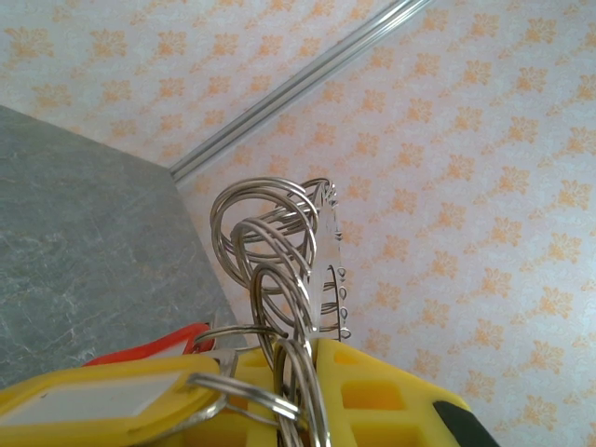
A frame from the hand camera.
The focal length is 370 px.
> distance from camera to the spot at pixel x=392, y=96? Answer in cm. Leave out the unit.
75.1
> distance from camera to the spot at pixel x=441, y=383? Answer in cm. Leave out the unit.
66.6
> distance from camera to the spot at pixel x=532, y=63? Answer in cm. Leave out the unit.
67.1
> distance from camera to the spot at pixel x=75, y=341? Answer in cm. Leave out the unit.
41.2
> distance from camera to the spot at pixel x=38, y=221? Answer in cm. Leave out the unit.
45.5
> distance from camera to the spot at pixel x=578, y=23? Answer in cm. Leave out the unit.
65.2
